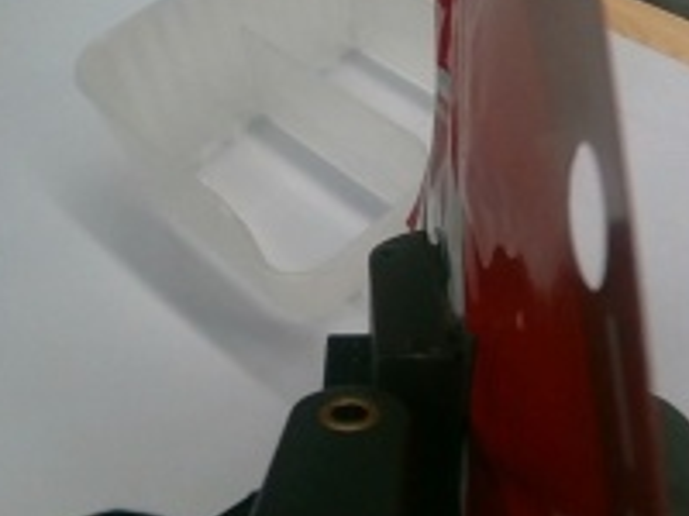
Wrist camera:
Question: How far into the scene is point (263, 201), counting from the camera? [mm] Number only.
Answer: 394

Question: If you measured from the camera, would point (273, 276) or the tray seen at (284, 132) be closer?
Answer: point (273, 276)

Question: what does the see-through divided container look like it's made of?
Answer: It looks like thin translucent plastic.

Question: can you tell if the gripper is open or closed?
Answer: Not clear from this view

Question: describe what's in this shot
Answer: A close-up of a glossy red object beside black gripper parts, with a translucent divided tray on a white surface behind them.

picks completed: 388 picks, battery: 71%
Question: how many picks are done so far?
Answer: 388 picks are done.

